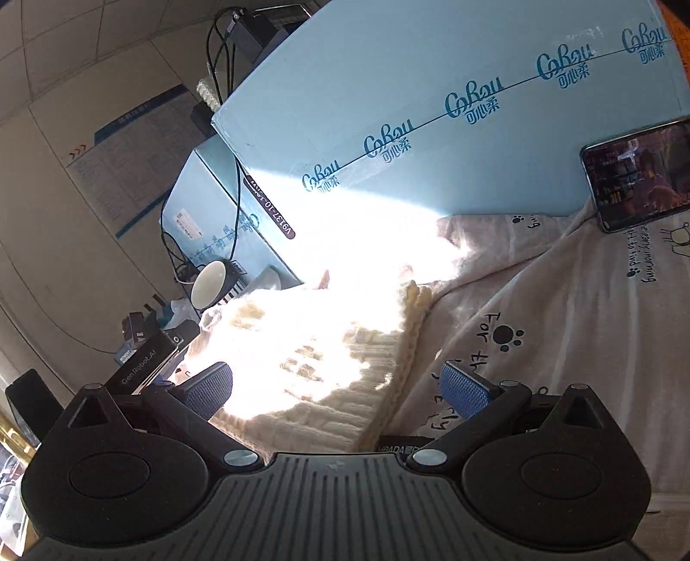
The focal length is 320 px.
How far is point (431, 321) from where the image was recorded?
9.42 inches

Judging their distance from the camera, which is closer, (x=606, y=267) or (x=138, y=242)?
(x=606, y=267)

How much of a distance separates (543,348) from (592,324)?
36mm

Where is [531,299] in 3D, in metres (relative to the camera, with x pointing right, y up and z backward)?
(0.131, -0.008, -0.186)

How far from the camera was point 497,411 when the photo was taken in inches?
2.81

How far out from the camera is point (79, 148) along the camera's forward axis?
61.21 inches

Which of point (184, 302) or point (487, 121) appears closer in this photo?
point (487, 121)

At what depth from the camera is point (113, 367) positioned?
1674 mm

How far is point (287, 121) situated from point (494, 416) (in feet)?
1.026

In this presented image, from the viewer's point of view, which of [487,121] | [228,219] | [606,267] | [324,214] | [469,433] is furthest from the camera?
[228,219]

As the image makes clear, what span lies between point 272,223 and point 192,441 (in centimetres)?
42.8

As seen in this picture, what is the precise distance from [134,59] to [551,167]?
296.4cm

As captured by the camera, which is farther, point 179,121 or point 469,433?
point 179,121

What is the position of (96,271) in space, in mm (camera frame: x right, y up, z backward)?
(-1541, 105, -1670)

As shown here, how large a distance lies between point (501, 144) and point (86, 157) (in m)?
2.443

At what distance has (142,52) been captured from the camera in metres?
1.779

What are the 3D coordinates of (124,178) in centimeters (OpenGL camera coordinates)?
(-145.8, 76.3, -179.9)

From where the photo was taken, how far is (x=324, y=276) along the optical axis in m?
0.379

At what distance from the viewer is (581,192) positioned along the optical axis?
0.205 metres

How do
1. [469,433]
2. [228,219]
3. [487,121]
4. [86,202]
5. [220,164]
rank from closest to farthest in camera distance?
[469,433], [487,121], [220,164], [228,219], [86,202]

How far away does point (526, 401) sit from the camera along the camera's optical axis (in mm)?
74

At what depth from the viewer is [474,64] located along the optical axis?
0.611ft

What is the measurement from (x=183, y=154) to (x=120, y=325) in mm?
1314
